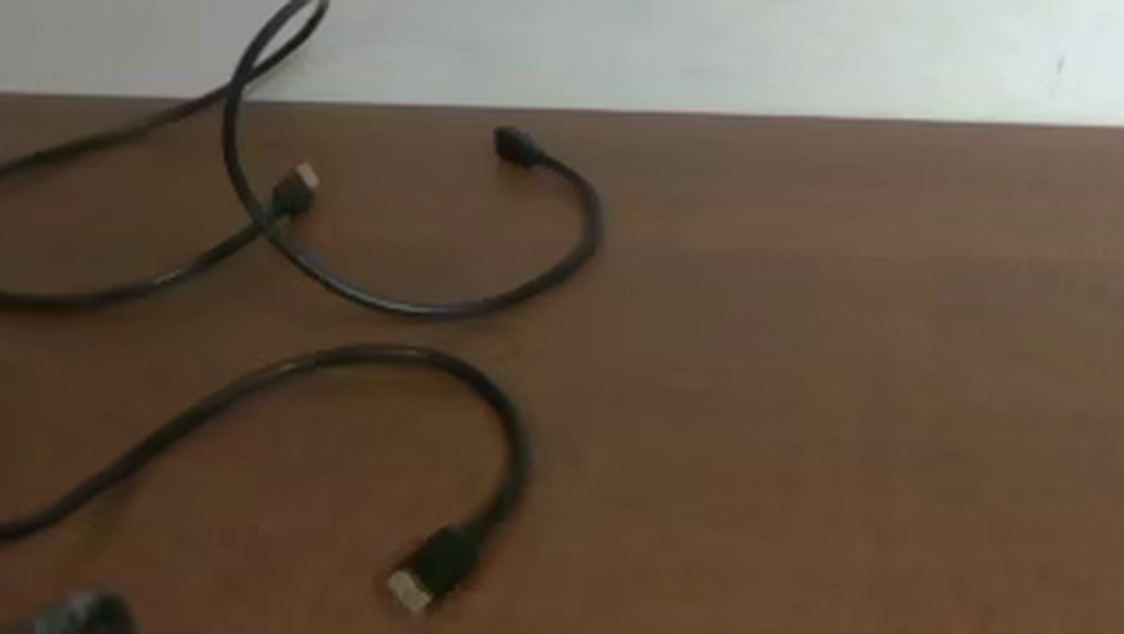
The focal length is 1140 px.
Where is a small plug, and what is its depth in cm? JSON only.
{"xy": [432, 576], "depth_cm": 32.8}
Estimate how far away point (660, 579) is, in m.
0.33
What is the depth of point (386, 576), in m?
0.33
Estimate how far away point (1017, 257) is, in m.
0.50
